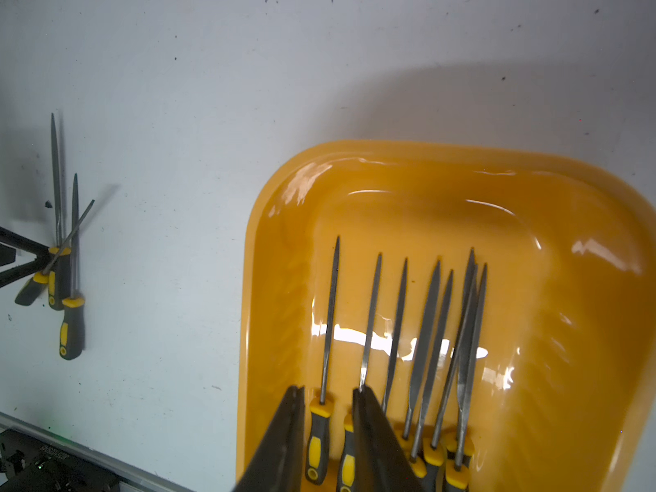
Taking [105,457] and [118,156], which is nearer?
[118,156]

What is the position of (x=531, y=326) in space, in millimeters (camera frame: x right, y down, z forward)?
(118, 44, 164)

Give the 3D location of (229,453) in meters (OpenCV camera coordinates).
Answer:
(-0.090, 0.176, 0.250)

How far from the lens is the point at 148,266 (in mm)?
239

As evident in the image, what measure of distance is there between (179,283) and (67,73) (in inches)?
7.57

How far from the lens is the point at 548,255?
15.6cm

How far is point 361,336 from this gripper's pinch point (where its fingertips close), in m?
0.10

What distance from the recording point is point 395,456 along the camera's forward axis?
6.5 centimetres

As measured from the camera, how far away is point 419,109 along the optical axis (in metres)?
0.16

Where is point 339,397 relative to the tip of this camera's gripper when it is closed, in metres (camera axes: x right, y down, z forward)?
(0.010, 0.054, 0.110)

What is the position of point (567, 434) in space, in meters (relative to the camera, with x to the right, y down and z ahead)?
(0.112, 0.083, 0.132)

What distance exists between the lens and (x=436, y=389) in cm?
18.5

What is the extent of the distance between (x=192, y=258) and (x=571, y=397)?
0.25 meters

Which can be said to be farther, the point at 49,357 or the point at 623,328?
the point at 49,357

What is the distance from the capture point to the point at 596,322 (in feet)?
0.41

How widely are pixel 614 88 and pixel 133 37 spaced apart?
30.9 cm

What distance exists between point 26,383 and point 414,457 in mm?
442

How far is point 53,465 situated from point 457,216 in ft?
1.59

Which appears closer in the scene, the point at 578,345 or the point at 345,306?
the point at 578,345

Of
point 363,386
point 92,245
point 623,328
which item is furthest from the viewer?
point 92,245

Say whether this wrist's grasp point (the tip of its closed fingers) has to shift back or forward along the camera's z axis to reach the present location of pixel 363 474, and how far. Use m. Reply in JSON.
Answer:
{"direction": "back", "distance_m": 0.025}

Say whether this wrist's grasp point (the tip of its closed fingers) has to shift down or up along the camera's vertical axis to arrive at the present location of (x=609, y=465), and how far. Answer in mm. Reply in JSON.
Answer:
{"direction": "down", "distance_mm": 30}

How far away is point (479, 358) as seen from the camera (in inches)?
6.92

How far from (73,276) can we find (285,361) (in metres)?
0.24

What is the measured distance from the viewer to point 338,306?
0.20 meters

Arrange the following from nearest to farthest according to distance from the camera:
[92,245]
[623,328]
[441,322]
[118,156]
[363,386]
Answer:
1. [623,328]
2. [441,322]
3. [363,386]
4. [118,156]
5. [92,245]

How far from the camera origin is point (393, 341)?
7.36 inches
